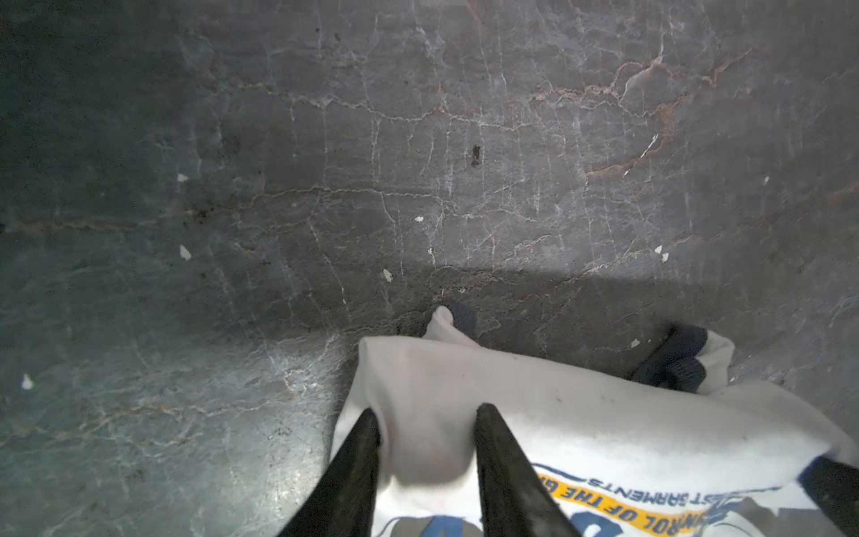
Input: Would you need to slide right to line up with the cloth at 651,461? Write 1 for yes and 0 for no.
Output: 1
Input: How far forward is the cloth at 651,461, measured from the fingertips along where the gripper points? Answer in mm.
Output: 7
